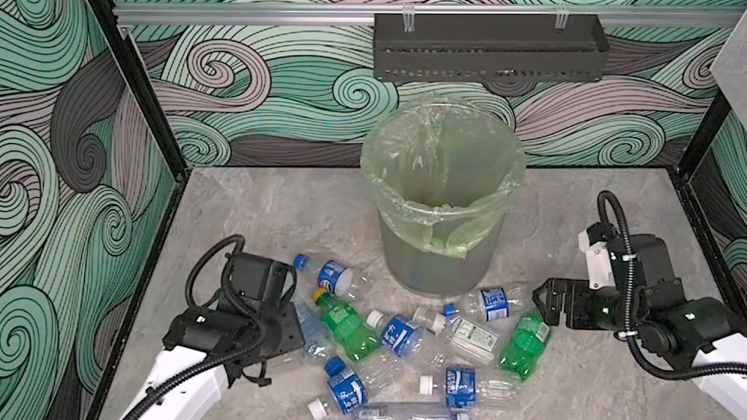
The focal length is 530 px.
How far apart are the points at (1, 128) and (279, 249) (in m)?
0.503
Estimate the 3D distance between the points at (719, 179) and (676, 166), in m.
0.124
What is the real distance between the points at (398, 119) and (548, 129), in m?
0.430
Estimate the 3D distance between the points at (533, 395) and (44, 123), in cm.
89.8
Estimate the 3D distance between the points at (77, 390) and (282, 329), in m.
0.455
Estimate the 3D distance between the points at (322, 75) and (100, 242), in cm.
52.7
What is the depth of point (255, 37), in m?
1.024
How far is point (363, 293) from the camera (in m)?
1.001
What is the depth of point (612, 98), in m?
1.121
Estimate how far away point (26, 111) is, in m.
0.786
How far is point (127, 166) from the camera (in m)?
1.061
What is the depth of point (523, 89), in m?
1.122
